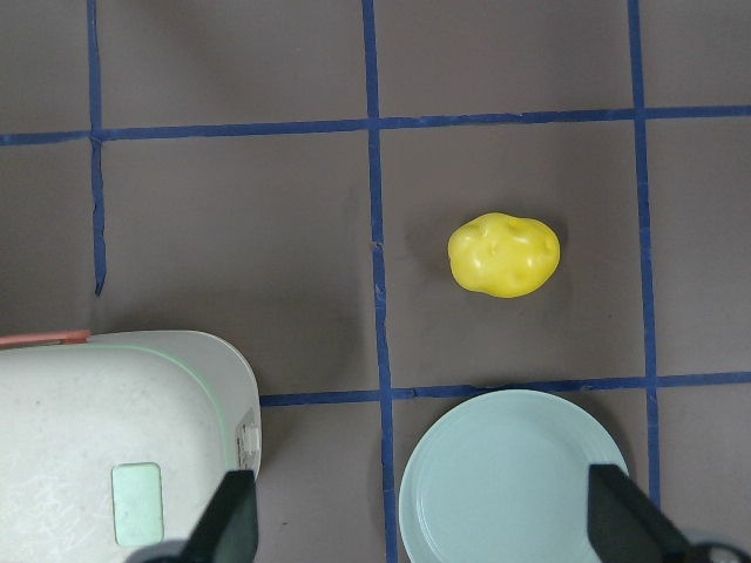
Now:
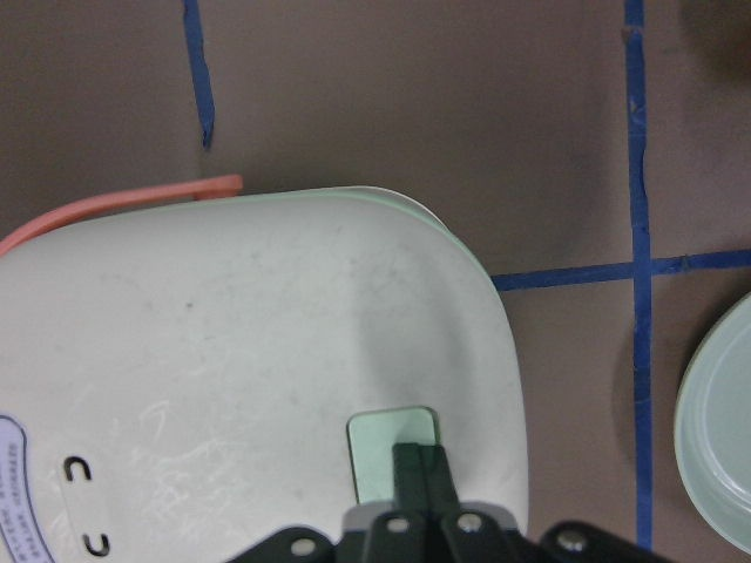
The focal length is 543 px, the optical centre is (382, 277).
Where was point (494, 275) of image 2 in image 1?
[287, 394]
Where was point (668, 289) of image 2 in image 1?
[402, 409]
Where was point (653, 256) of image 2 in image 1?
[392, 386]
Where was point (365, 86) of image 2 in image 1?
[208, 264]
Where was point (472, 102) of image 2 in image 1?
[277, 280]
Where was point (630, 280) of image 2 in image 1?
[378, 402]
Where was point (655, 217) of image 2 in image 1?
[393, 361]
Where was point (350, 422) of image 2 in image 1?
[113, 469]
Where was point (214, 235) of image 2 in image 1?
[57, 367]
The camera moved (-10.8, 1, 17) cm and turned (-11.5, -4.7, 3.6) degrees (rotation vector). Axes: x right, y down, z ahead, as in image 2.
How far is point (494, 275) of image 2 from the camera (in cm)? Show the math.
In image 1: (287, 394)
Lens distortion: small
Corrected for the turn = (287, 394) rotated by (11.5, 4.7, -3.6) degrees = (338, 287)
Disparity in x = 338 - 494 = -156 px
Pixels from centre = 338 - 382 = -44 px
Depth = (focal length * move right - pixels from centre * move ahead) / disparity = (543 * (-10.8) - (-44) * 17) / (-156) = (-5864.4 - (-748)) / (-156) = -5116.4 / (-156) = 32.8 cm
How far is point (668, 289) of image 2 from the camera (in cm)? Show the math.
In image 1: (402, 409)
Lens distortion: small
Corrected for the turn = (402, 409) rotated by (11.5, 4.7, -3.6) degrees = (451, 295)
Disparity in x = 451 - 668 = -217 px
Pixels from centre = 451 - 382 = 69 px
Depth = (focal length * move right - pixels from centre * move ahead) / disparity = (543 * (-10.8) - 69 * 17) / (-217) = (-5864.4 - 1173) / (-217) = -7037.4 / (-217) = 32.4 cm
